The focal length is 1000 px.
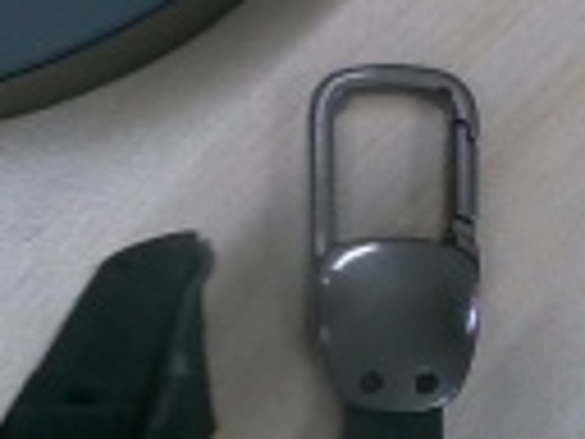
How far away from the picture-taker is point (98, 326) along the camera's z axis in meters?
0.08

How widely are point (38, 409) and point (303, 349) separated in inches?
2.41

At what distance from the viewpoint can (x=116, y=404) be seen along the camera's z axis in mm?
71

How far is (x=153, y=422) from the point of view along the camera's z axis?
0.07m

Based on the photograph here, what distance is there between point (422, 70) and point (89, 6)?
0.04m

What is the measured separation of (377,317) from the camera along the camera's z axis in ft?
0.40

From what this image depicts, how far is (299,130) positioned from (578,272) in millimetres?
42

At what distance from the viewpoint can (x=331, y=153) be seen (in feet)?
0.41

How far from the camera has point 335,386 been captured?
0.12 metres

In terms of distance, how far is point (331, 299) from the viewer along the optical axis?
121 mm

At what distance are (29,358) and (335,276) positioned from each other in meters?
0.04

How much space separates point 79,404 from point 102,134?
0.06m

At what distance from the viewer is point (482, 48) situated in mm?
130

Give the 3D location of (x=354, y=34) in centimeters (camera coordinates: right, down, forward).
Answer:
(0.8, -2.4, 12.8)

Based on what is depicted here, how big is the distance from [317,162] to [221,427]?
0.04 metres

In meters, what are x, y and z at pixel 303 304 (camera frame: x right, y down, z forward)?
(0.002, 0.011, 0.128)

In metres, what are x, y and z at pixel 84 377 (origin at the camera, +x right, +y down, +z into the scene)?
(-0.016, 0.012, 0.075)

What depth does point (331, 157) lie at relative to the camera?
125 mm
